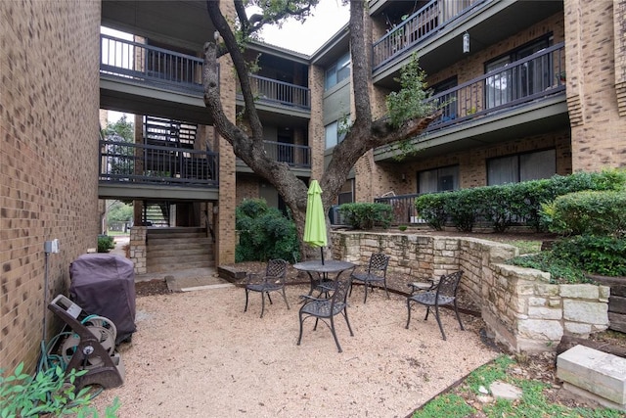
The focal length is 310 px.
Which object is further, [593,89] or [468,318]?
[593,89]

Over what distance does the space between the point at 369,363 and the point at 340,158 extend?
197 inches

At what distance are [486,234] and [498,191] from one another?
1145 mm

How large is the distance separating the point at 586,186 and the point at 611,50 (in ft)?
11.8

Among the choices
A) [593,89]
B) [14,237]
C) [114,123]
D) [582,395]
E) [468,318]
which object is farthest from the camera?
[114,123]

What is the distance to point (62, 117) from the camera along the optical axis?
4062 millimetres

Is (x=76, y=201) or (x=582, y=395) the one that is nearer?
(x=582, y=395)

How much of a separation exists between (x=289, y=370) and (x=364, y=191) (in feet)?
34.5

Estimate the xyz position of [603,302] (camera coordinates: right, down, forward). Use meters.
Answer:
(3.39, 1.09, 3.60)

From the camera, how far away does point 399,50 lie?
1226cm

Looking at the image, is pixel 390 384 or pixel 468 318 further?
pixel 468 318

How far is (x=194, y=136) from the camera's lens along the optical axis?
1504cm

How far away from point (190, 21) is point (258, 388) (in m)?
12.2

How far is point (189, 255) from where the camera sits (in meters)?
11.0

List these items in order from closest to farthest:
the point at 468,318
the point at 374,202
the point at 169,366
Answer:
the point at 169,366, the point at 468,318, the point at 374,202

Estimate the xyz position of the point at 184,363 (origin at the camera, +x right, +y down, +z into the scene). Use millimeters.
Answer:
(-1550, 1863, 3717)

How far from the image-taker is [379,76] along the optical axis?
12719mm

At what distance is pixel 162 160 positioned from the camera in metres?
10.5

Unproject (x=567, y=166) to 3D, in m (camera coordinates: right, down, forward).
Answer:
(7.00, -1.16, 8.48)

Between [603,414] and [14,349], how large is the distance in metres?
5.04

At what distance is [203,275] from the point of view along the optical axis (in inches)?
375

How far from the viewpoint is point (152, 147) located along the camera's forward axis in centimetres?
912

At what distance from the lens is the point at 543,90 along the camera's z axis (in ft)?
27.2
